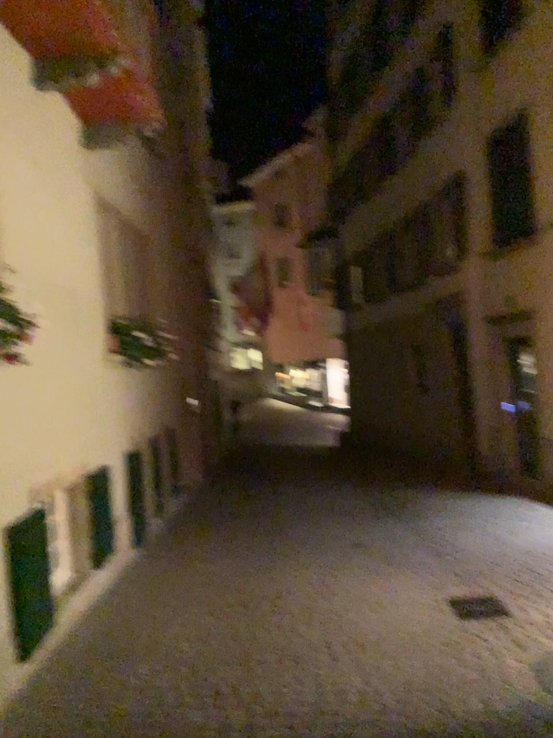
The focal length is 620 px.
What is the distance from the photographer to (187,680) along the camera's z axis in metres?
3.73

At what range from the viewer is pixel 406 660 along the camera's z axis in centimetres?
389

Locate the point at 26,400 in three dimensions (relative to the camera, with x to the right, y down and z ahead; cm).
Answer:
(-154, 25, 381)

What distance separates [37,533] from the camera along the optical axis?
3.74 m

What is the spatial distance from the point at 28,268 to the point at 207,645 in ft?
9.23

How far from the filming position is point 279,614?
482 cm

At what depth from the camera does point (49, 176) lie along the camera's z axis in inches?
171

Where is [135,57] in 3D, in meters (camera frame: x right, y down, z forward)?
(-1.02, -2.21, 4.50)

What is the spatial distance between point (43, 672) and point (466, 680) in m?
2.63

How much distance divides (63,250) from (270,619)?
3.18 meters

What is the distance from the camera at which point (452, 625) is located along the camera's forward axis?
14.6 feet

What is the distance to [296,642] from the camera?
167 inches

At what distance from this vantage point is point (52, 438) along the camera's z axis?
14.1ft

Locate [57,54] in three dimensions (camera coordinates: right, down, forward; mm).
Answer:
(-1504, -2113, 4258)

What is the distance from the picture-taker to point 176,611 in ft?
16.4
